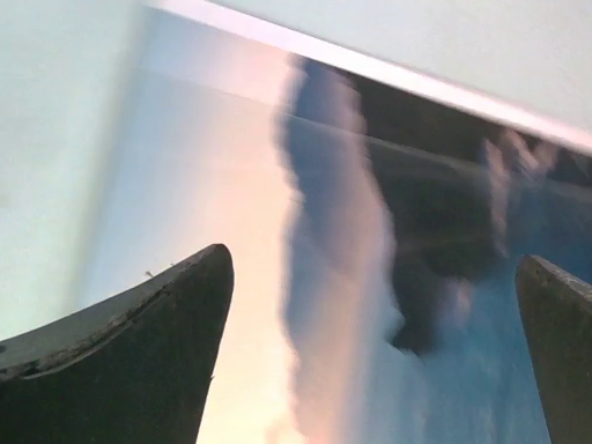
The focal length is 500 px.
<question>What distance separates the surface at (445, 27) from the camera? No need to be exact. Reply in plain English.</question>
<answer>The distance between the lens and the surface at (445, 27) is 36 cm.</answer>
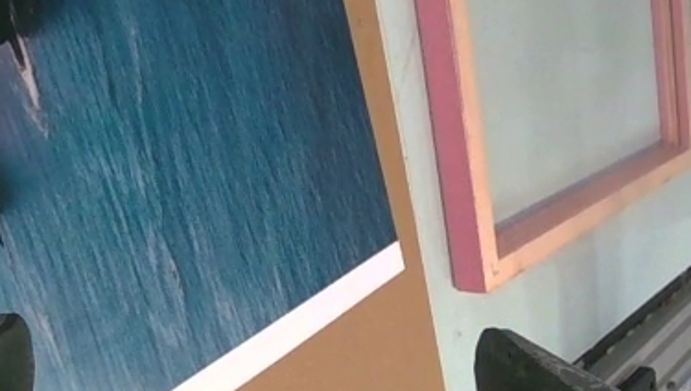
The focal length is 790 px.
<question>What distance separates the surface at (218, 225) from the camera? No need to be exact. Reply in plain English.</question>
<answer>The distance between the lens and the surface at (218, 225) is 32 cm.</answer>
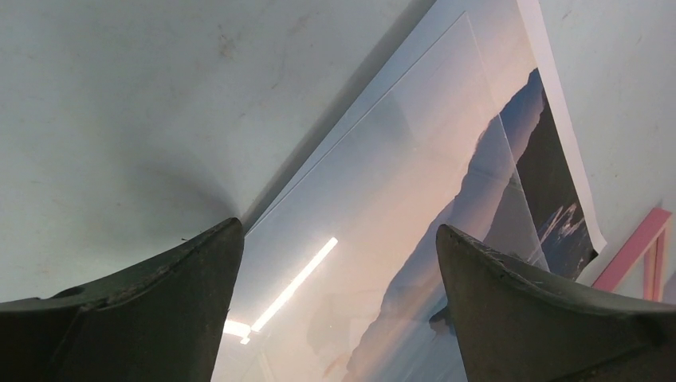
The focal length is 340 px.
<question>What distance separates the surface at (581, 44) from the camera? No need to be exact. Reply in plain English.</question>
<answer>The distance between the lens and the surface at (581, 44) is 23 cm.</answer>
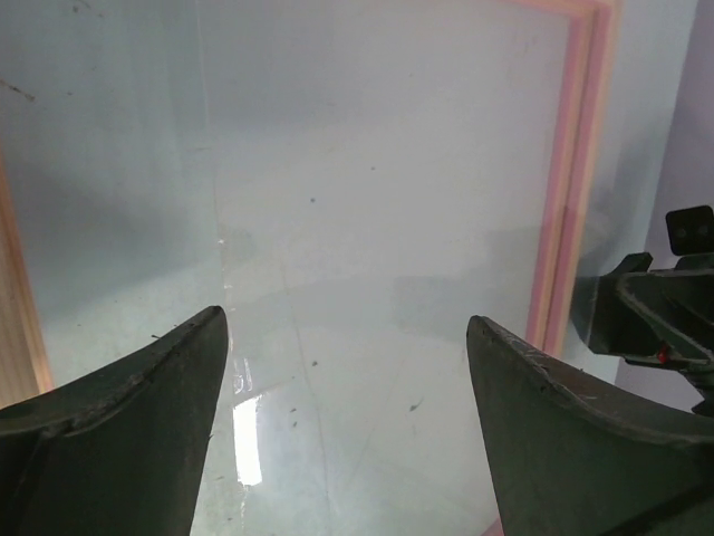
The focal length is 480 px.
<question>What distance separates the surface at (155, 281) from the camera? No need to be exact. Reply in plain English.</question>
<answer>The distance between the lens and the surface at (155, 281) is 15 cm.</answer>
